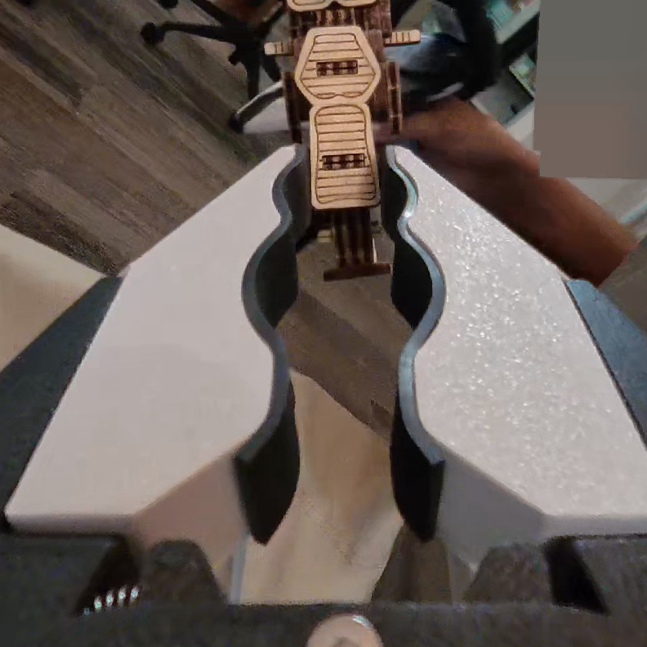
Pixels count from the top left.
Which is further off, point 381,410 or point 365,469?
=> point 381,410
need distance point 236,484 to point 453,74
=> approx. 411 millimeters
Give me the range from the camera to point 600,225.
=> approx. 444 millimeters
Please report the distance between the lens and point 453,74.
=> approx. 424 millimeters
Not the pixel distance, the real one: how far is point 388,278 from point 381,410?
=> approx. 725 millimeters
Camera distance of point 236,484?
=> approx. 73 millimeters
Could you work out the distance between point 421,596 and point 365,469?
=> approx. 97 millimeters
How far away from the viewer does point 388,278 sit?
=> approx. 2434 millimeters
